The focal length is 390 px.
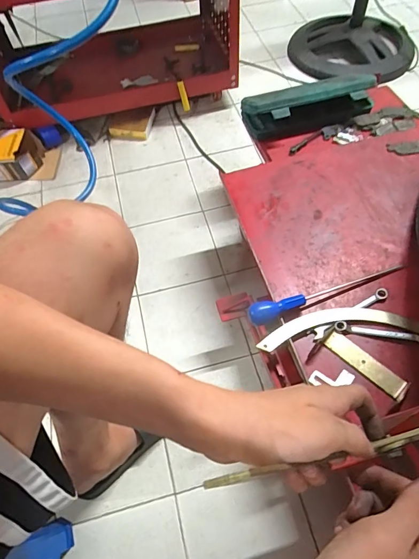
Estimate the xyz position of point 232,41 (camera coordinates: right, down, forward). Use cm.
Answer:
(5.9, -62.2, 101.8)

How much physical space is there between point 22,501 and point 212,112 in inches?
41.78

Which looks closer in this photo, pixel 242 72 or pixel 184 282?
pixel 184 282

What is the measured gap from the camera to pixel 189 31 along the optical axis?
1180 mm

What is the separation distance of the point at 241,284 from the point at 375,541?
0.641 m

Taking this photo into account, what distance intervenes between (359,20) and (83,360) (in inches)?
51.52

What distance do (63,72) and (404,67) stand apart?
998 millimetres

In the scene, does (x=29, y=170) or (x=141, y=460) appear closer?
(x=141, y=460)

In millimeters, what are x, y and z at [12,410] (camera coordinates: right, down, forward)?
(-168, 111, 330)

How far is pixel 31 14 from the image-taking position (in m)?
1.328

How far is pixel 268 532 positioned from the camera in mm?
614

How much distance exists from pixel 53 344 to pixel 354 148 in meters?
0.732

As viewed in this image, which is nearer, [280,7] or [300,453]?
[300,453]

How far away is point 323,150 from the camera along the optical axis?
2.601ft

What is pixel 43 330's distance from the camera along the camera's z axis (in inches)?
10.10

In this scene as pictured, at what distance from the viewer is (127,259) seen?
1.208ft

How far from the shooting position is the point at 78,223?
33.0 cm

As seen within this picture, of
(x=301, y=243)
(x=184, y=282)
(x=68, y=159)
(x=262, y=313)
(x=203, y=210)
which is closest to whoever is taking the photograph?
(x=262, y=313)

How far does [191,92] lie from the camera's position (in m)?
1.088

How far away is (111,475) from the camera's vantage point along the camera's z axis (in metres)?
0.662

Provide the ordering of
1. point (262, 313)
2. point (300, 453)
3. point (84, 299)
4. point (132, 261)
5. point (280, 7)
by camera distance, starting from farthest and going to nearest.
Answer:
point (280, 7) → point (262, 313) → point (132, 261) → point (84, 299) → point (300, 453)

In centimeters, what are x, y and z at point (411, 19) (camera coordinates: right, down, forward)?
(67.1, -86.4, 129.2)

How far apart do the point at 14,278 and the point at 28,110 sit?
89.6 centimetres
